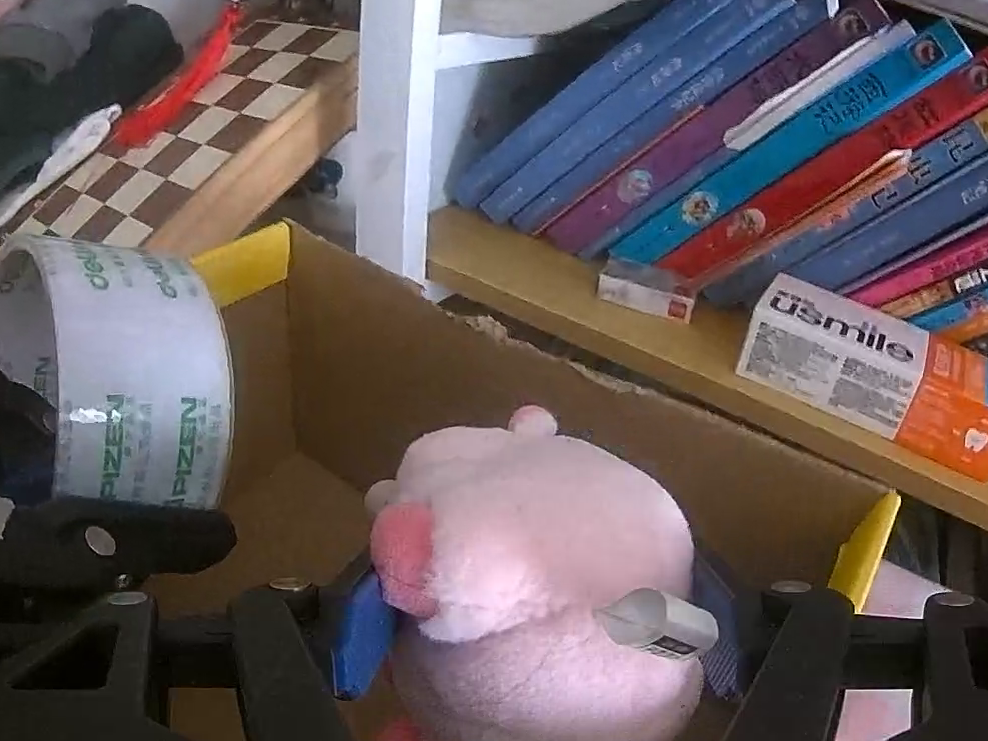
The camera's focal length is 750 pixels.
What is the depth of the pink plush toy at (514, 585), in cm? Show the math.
Physical size ≈ 5.0 cm
Opposite edges: (383, 594), (690, 575)
Size in pixels = sqrt((690 - 383)^2 + (594 - 575)^2) = 308 px
Distance from the camera = focal length * physical size / size in pixels = 750 * 5.0 / 308 = 12.2 cm
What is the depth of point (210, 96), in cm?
42.6
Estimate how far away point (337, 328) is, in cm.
28.0
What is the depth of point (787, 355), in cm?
34.7
